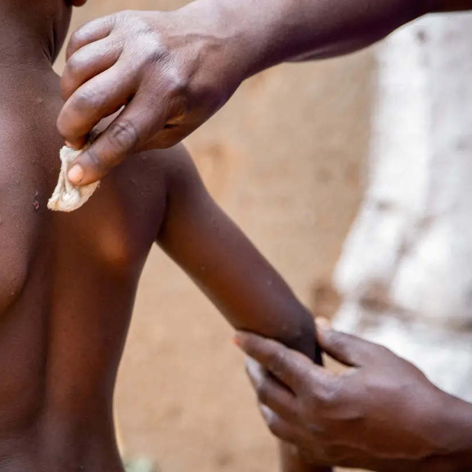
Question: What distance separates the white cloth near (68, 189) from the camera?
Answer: Estimated at 71.6 cm.

